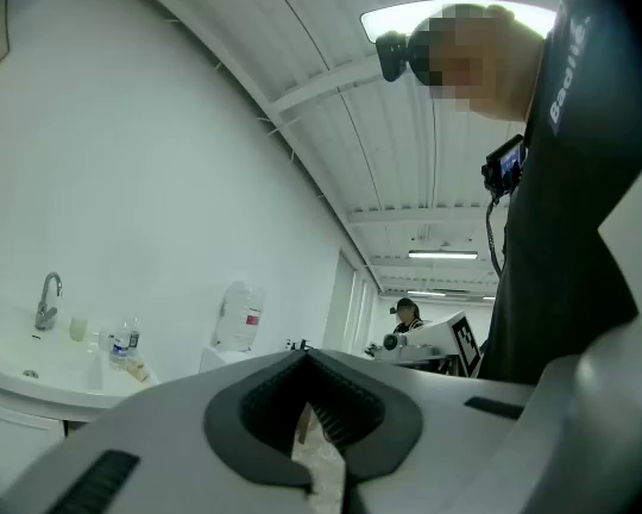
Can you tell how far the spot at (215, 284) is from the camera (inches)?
Close to 42.7 in.
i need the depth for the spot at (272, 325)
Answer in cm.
It's about 156.5 cm away.
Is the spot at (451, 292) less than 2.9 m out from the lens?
No
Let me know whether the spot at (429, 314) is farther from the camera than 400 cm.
Yes
